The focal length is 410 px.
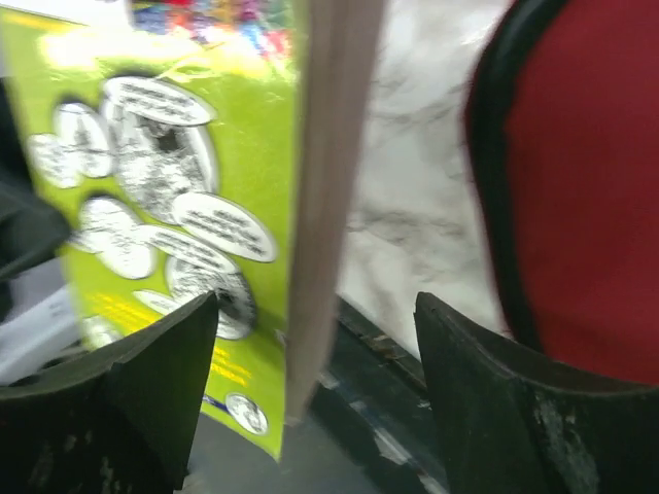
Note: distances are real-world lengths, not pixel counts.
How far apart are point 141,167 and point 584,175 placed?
174mm

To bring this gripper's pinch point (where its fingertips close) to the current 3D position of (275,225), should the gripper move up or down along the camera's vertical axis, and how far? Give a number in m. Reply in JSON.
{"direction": "up", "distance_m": 0.027}

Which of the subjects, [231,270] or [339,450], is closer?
[231,270]

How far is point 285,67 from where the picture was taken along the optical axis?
0.317ft

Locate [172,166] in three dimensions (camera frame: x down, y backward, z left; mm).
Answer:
(-26, -126, 50)

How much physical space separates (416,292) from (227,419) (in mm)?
186

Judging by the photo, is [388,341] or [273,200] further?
[388,341]

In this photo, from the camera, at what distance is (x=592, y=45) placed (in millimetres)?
162

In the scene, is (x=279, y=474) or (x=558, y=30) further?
(x=279, y=474)

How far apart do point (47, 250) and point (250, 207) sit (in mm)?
121

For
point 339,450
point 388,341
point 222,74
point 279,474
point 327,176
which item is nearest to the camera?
point 222,74

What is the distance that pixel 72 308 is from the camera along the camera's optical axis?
439 mm

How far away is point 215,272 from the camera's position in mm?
143

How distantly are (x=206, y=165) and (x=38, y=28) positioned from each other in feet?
0.248

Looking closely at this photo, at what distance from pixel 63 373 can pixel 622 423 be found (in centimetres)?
9.4

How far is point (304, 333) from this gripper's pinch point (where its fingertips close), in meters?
0.015

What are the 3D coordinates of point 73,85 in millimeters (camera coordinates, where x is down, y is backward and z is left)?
(-54, -132, 86)

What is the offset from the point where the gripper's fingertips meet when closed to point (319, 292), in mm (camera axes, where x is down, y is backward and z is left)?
(-3, -7, -1)

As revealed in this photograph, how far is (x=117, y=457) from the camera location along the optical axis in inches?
3.10

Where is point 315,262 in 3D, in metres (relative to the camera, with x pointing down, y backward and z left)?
(0.005, -0.143, 0.006)

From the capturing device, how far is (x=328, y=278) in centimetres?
15.9

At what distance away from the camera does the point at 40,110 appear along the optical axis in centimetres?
14.5

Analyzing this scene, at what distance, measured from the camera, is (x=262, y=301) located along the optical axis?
140 mm

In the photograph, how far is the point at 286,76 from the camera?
9.8cm

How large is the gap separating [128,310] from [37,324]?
0.354 metres

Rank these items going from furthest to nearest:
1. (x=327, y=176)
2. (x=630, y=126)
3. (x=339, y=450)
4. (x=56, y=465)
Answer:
(x=339, y=450) → (x=630, y=126) → (x=327, y=176) → (x=56, y=465)

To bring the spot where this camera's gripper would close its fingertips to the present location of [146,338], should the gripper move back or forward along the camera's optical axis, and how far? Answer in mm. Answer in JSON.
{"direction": "back", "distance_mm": 48}
